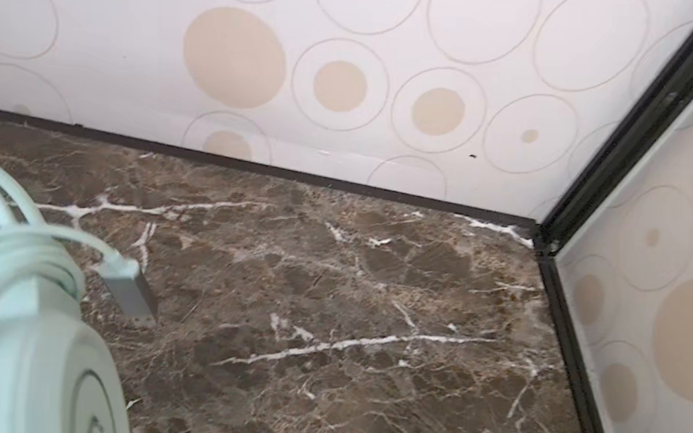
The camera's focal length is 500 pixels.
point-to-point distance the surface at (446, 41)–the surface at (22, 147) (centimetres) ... 43.4
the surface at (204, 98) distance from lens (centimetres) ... 55.9
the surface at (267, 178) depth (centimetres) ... 56.8
